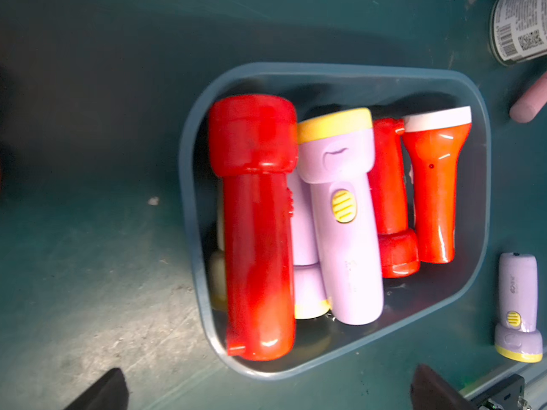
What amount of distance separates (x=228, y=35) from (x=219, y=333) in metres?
0.179

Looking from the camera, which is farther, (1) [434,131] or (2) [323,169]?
(1) [434,131]

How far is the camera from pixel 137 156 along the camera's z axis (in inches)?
7.04

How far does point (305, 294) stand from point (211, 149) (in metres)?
0.110

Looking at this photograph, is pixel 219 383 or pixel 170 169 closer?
pixel 170 169

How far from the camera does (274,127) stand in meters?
0.140

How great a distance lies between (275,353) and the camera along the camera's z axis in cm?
14.6

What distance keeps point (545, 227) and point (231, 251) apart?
50.4 cm

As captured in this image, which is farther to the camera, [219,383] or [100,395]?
[219,383]

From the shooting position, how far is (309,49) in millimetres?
225

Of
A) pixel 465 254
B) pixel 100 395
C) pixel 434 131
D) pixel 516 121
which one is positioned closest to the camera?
pixel 100 395

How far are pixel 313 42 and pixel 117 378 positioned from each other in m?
0.235

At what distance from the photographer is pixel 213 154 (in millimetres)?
144

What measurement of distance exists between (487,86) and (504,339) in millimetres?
296

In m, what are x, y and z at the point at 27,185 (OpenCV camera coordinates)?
(-0.138, -0.011, 0.156)

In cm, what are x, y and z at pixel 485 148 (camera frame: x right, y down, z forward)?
(16.9, -4.2, 22.9)

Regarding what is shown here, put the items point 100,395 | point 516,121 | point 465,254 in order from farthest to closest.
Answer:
point 516,121, point 465,254, point 100,395

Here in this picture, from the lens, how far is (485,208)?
0.239 meters

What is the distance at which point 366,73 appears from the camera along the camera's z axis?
0.176 meters

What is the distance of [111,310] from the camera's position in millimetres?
181

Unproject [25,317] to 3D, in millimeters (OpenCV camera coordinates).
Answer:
(-144, 61, 162)

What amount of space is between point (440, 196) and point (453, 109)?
0.205 feet

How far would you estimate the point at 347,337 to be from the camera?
0.202 m
